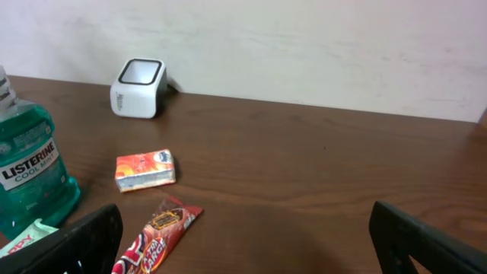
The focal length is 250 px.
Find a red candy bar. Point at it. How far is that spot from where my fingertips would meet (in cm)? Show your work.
Where the fingertips would meet: at (240, 226), depth ≈ 9.5 cm
Red candy bar: at (155, 233), depth ≈ 24.5 cm
Forward = object depth - fingertip depth = 24.5 - 9.5 = 15.0 cm
Right of the fingertips ≈ -8.5 cm
Down from the fingertips ≈ 6.2 cm
Distance = sqrt(forward^2 + right^2 + down^2) = sqrt(15.0^2 + (-8.5)^2 + 6.2^2) = 18.3 cm
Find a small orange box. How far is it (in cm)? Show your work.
Position in the image: (144, 170)
Edges: (115, 175), (173, 165)
Size in the image = sqrt((173 - 115)^2 + (175 - 165)^2) = 59 px
True size ≈ 7.2 cm
Depth = focal length * true size / size in the image = 250 * 7.2 / 59 = 30.5 cm
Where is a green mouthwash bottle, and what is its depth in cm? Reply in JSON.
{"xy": [31, 174], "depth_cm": 23.0}
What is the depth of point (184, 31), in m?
0.539
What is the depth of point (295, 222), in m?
0.302
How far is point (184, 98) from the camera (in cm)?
58.6
